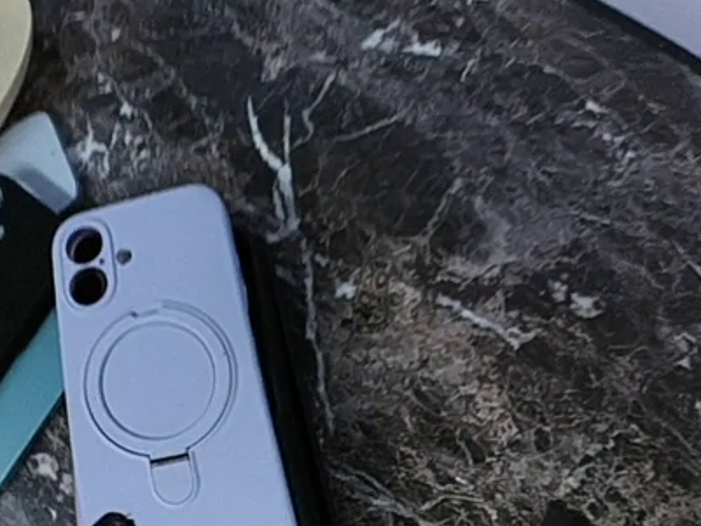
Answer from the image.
| the point at (x=640, y=360) distance from viewpoint | 24.9 cm |
| viewer distance to the point at (x=684, y=402) | 24.1 cm |
| the point at (x=186, y=500) distance to camera | 18.8 cm |
| depth of the point at (x=9, y=235) | 25.5 cm |
| the point at (x=633, y=411)–the point at (x=186, y=500) distance | 18.9 cm |
| measured depth of the point at (x=102, y=264) | 22.2 cm |
